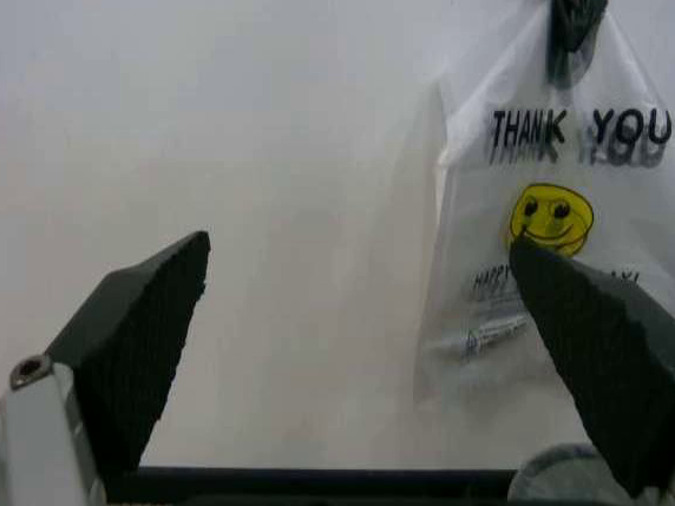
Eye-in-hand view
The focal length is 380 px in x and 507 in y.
<question>Tell me how far into the scene the spot at column 231, row 5 sits, measured from the camera. Use centimeters. Say it as you would aloud.</question>
<answer>forty-two centimetres</answer>
<question>Check whether the distance from the camera to the spot at column 594, row 242 is below 100 centimetres. (yes/no)</question>
<answer>yes</answer>
<question>The spot at column 110, row 232 is how far from the camera? Use centimeters. Say it as you would aloud.</question>
<answer>forty-seven centimetres</answer>
<question>depth of the spot at column 674, row 483
Use centimeters. Say it as you would aloud.</question>
<answer>eight centimetres</answer>
<question>How far from the camera would you say the spot at column 174, row 5 is? Use centimeters. Say it as you would aloud.</question>
<answer>forty-two centimetres</answer>
<question>Estimate the distance between the camera and the spot at column 465, row 317. Use centimeters. Say it as you would aloud.</question>
<answer>forty-eight centimetres</answer>
<question>Between the spot at column 174, row 5 and the spot at column 231, row 5, what's the distance? Use centimeters. Say it as you would aloud.</question>
<answer>six centimetres</answer>
